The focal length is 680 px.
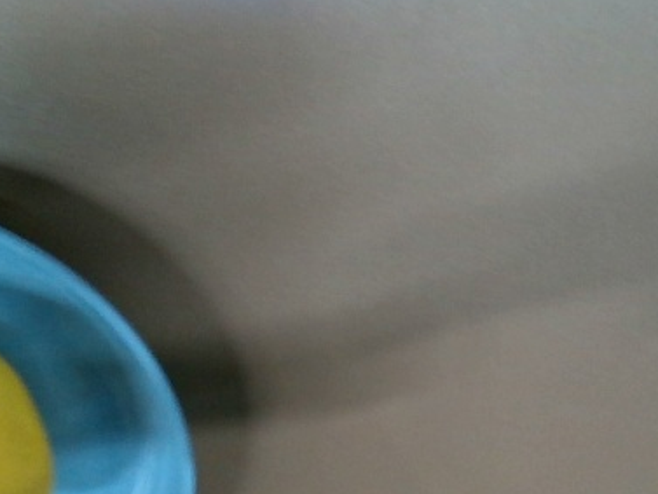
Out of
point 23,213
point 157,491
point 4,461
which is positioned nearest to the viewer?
point 4,461

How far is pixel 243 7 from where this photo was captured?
0.204 metres

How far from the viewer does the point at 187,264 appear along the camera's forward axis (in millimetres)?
231

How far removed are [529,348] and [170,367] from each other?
133 millimetres

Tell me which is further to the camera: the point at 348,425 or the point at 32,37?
the point at 348,425

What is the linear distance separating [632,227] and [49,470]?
0.215m

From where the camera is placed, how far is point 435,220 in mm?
229

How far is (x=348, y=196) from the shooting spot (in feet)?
0.739

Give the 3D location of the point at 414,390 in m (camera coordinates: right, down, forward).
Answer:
(0.032, 0.054, 0.252)

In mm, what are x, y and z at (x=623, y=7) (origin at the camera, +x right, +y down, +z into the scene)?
(89, -72, 208)

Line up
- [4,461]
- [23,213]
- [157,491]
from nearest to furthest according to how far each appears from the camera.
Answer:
[4,461], [23,213], [157,491]

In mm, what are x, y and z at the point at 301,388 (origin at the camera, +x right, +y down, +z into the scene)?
(-10, 53, 250)

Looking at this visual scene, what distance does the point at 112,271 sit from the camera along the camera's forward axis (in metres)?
0.231

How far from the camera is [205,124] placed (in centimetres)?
21.6

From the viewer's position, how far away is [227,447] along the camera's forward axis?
25.8 cm

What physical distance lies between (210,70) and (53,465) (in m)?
0.156

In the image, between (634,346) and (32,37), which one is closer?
(32,37)

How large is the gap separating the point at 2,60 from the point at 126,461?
0.469 feet

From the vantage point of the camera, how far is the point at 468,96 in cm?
21.6

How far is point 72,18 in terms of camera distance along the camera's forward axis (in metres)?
0.204

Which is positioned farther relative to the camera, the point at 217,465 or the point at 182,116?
the point at 217,465

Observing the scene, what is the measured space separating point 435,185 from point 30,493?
0.536 ft

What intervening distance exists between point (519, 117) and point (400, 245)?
0.056 meters
